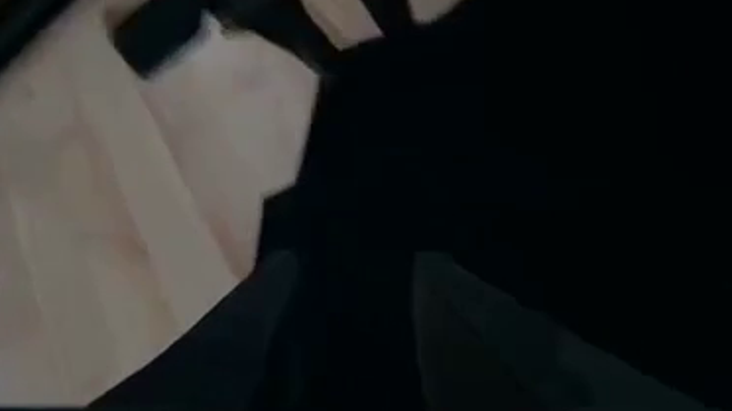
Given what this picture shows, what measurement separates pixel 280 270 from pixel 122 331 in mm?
331

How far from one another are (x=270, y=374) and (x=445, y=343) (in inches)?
1.17

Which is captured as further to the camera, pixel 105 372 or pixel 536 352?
pixel 105 372

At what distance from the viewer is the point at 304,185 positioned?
14.12 inches

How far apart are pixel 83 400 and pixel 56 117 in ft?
0.763

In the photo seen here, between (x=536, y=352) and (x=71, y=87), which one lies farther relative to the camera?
(x=71, y=87)

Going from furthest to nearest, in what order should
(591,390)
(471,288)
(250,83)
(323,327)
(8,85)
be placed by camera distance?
(8,85) > (250,83) > (323,327) > (471,288) > (591,390)

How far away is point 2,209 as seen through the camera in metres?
0.478

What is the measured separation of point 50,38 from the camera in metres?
0.531

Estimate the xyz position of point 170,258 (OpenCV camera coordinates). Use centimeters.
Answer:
(-12.3, 3.3, 39.2)

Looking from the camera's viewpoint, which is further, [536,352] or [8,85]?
[8,85]

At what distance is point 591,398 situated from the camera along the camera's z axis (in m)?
0.063

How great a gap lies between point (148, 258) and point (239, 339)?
0.352 meters

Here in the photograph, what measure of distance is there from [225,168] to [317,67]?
0.421 ft

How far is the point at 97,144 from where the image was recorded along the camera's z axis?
457mm

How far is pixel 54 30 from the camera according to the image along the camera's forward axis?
1.749ft

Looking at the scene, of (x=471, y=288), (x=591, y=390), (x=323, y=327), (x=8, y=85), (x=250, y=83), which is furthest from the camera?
(x=8, y=85)

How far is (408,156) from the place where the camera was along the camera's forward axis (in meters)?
0.340

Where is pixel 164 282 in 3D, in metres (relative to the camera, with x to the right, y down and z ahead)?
(-0.125, 0.047, 0.388)

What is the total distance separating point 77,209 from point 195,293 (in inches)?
5.32

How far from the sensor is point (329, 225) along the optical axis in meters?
0.345

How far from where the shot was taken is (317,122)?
369mm

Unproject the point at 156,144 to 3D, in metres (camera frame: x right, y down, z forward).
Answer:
(-0.146, -0.042, 0.431)
